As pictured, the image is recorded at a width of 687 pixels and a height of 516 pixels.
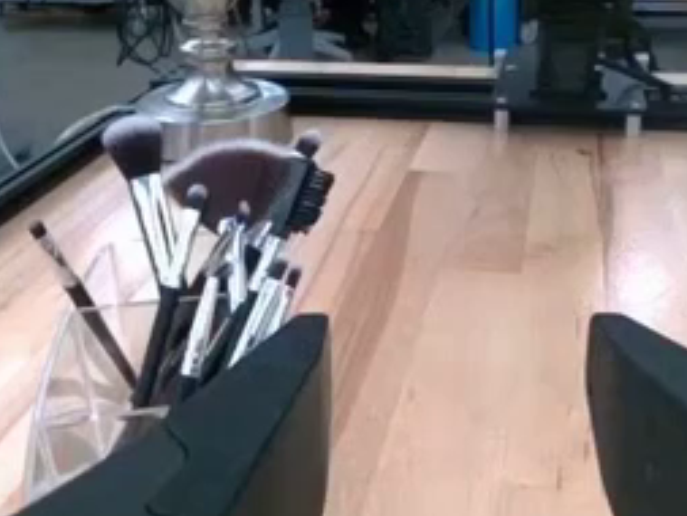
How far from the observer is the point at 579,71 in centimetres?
71.0

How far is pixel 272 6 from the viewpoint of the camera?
101.46 inches

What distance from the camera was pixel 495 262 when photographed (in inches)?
20.32

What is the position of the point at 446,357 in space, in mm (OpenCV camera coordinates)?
(51, 48, 429)

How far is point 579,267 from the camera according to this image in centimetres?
50.4

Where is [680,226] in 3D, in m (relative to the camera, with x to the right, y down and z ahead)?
(0.214, -0.020, 0.546)

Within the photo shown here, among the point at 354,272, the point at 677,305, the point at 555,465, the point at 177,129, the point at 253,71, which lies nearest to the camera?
the point at 555,465

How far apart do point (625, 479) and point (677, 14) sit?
4566mm

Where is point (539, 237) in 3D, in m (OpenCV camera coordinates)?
(0.122, -0.013, 0.540)

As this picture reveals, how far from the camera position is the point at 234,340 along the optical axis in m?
0.28

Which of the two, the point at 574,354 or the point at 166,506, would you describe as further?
the point at 574,354

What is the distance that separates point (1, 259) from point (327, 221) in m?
0.20

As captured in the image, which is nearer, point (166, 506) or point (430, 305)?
point (166, 506)

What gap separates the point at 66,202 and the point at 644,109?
45.4 centimetres

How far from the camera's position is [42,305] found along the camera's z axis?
0.49m

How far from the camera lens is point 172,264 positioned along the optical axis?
0.31m

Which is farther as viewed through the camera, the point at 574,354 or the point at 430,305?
the point at 430,305

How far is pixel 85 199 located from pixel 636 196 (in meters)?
0.38

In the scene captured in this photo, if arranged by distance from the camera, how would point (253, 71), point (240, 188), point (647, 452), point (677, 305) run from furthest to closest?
point (253, 71) > point (677, 305) > point (240, 188) > point (647, 452)

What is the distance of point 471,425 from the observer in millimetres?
380

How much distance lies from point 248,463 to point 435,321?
1.288 feet

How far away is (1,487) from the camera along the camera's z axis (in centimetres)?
35.9

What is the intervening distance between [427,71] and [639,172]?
273mm
